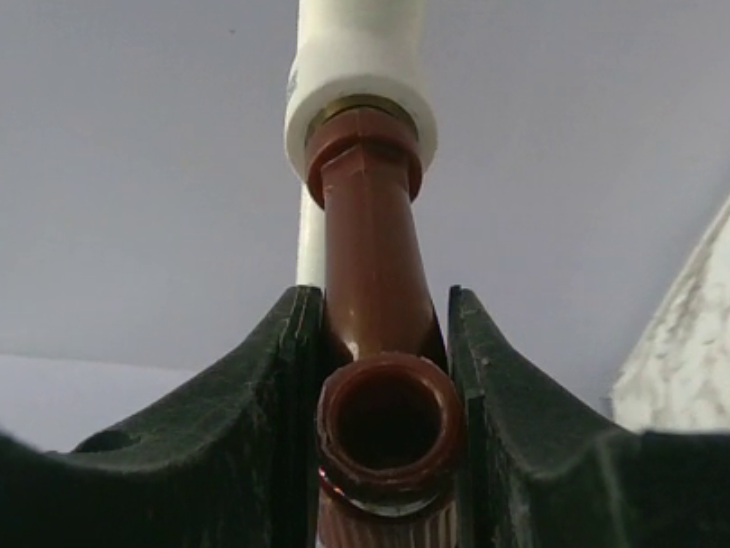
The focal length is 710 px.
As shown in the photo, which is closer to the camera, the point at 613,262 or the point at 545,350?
the point at 613,262

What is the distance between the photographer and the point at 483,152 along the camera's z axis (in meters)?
0.678

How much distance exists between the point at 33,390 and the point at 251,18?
2.125 feet

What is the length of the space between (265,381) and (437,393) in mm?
25

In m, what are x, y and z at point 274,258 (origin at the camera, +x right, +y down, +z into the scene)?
(-0.100, -0.019, 0.809)

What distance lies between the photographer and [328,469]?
101 mm

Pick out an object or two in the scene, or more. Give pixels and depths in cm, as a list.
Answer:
- dark brown curved-spout faucet [370, 204]: 13.9 cm

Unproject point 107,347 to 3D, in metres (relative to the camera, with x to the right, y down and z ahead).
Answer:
(-0.341, 0.095, 0.974)

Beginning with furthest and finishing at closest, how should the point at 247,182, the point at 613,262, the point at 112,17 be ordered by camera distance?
the point at 613,262 → the point at 247,182 → the point at 112,17

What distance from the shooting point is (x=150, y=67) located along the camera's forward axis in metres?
0.607

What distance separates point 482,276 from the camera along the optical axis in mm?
834

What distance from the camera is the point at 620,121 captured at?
24.99 inches

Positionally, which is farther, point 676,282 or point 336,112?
point 676,282

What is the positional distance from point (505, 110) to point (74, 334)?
63.8cm

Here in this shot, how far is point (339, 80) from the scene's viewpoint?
0.158 m

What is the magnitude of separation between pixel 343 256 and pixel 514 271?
2.343ft

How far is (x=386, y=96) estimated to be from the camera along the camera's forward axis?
159mm

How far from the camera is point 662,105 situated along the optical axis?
61.6 centimetres
